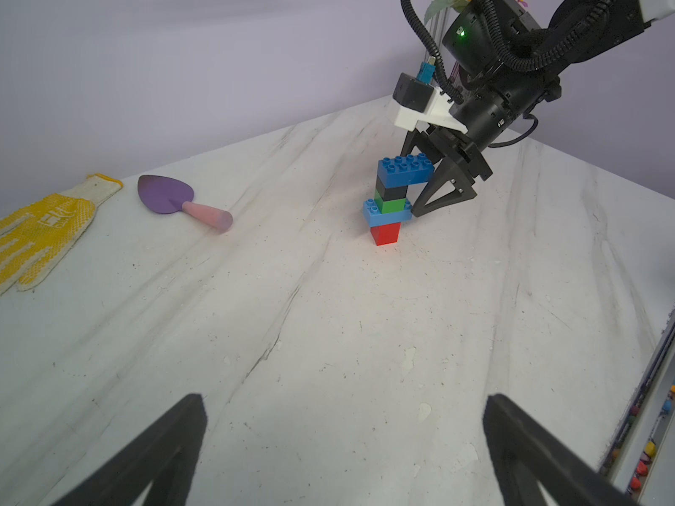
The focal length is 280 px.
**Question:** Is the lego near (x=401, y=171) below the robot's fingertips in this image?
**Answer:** no

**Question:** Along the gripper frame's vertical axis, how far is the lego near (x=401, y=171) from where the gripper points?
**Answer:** up: 0.9 cm

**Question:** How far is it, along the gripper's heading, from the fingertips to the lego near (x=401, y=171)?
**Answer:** about 29.5 cm

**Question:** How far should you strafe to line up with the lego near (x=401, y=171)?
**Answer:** right: 6.4 cm

